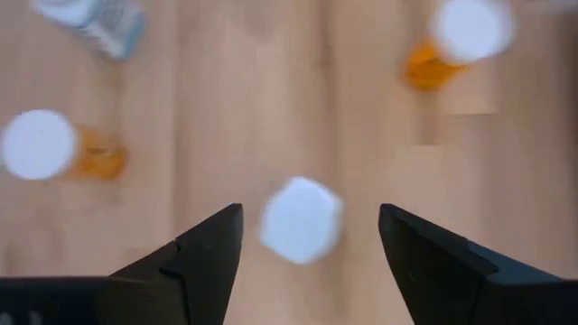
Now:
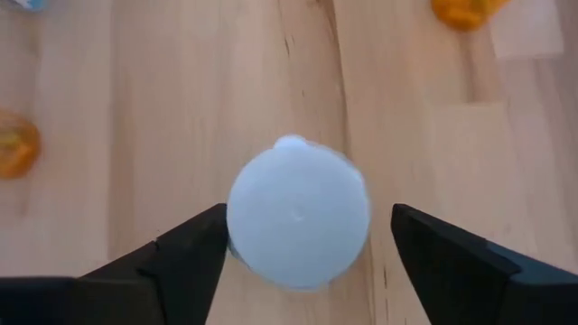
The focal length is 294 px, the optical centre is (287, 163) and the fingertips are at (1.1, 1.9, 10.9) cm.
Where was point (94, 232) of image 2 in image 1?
[162, 221]
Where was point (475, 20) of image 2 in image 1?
[433, 84]
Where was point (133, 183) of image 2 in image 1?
[190, 188]
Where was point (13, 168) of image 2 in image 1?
[109, 173]
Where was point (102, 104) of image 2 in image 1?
[169, 129]
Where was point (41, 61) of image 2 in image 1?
[126, 97]
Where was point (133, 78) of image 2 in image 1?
[191, 111]
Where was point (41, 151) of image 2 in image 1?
[126, 161]
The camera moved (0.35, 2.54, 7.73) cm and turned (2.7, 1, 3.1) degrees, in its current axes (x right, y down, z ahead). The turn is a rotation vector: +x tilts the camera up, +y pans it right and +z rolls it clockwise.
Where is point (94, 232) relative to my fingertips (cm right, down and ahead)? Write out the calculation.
Match in image 1: (162, 221)
Lens distortion: small
With the camera's turn undone = (162, 221) rotated by (-2.7, -1, -3.1) degrees = (158, 243)
Disparity in x = 158 - 94 = 64 px
Pixels from centre = 158 - 287 = -129 px
Depth = (focal length × move right - pixels from centre × move ahead) / disparity = (294 × 0.35 - (-129) × 7.73) / 64 = (102.9 - (-997.17)) / 64 = 1100.07 / 64 = 17.2 cm
Right of the camera = (x - centre x) × depth / focal length = (94 - 287) × 17.2 / 294 = -11.3 cm
Down from the camera = (y - centre y) × depth / focal length = (232 - 163) × 17.2 / 294 = 4.0 cm
Offset = (right, down, depth) - fingertips = (-11.3, 4.0, 17.2) - (1.1, 1.9, 10.9) = (-12.4, 2.1, 6.3) cm
Would the fingertips close on that exact spot? no
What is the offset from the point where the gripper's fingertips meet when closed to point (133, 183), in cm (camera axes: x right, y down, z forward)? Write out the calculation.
Match in image 1: (190, 188)
Lens distortion: small
With the camera's turn undone = (190, 188) rotated by (-2.7, -1, -3.1) degrees = (186, 208)
Disparity in x = 186 - 133 = 53 px
Pixels from centre = 186 - 287 = -101 px
Depth = (focal length × move right - pixels from centre × move ahead) / disparity = (294 × 0.35 - (-101) × 7.73) / 53 = (102.9 - (-780.73)) / 53 = 883.63 / 53 = 16.7 cm
Right of the camera = (x - centre x) × depth / focal length = (133 - 287) × 16.7 / 294 = -8.7 cm
Down from the camera = (y - centre y) × depth / focal length = (183 - 163) × 16.7 / 294 = 1.1 cm
Offset = (right, down, depth) - fingertips = (-8.7, 1.1, 16.7) - (1.1, 1.9, 10.9) = (-9.8, -0.8, 5.8) cm
Would the fingertips close on that exact spot? no
